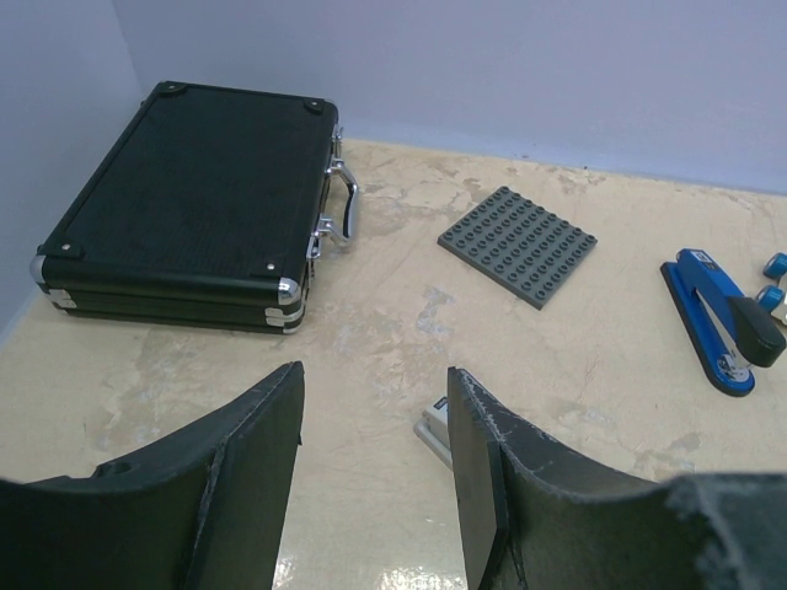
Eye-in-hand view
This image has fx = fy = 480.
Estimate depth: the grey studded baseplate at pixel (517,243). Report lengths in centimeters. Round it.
approximately 51cm

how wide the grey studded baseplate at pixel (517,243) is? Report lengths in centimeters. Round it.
approximately 13cm

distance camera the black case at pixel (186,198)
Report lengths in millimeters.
approximately 419mm

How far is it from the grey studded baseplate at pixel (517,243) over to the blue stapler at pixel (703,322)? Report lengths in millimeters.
approximately 194mm

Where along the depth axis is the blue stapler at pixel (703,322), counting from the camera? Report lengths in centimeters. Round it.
approximately 46cm

